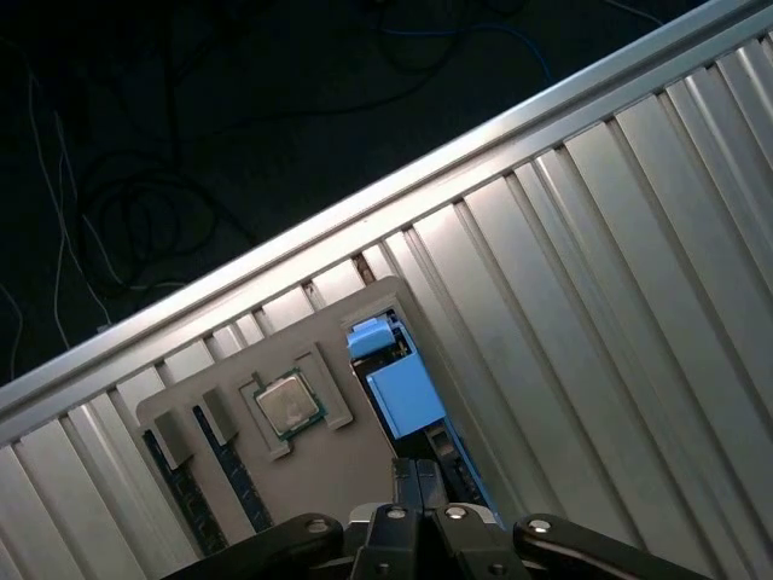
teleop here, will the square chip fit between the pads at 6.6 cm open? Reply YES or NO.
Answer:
YES
